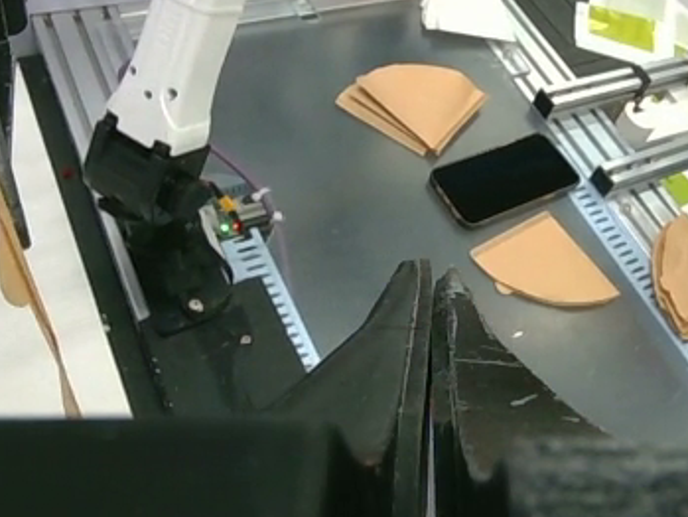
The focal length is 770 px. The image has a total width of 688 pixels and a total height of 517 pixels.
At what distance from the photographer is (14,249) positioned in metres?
0.211

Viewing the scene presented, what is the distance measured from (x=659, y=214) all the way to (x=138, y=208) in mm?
568

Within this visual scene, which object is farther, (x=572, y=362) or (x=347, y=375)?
(x=572, y=362)

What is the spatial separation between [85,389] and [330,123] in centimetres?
36.8

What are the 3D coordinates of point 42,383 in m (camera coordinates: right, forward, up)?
(-0.236, 0.643, -0.097)

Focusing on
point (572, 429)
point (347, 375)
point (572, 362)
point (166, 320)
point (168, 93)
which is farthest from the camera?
point (572, 362)

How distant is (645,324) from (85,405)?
0.522 meters

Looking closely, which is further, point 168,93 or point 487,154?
point 487,154

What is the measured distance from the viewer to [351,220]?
0.772 meters

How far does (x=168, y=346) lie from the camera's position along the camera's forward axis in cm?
67.0

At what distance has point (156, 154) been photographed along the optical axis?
584 millimetres

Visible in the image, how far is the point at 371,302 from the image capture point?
0.724 meters

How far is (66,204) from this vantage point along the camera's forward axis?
738 mm

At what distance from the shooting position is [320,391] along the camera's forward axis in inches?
3.50

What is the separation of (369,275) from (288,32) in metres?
0.342

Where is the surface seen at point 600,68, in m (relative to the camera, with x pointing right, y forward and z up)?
(0.761, 2.188, 0.564)

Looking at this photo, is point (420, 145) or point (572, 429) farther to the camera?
point (420, 145)

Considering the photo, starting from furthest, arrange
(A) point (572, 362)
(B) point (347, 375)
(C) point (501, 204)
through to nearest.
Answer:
(C) point (501, 204) → (A) point (572, 362) → (B) point (347, 375)

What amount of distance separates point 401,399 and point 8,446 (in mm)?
54

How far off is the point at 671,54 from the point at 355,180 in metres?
1.884

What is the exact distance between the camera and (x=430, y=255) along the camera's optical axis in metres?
0.764

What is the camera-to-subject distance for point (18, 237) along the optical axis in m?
0.212

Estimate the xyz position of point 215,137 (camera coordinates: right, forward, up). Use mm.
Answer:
(-130, 803, 126)
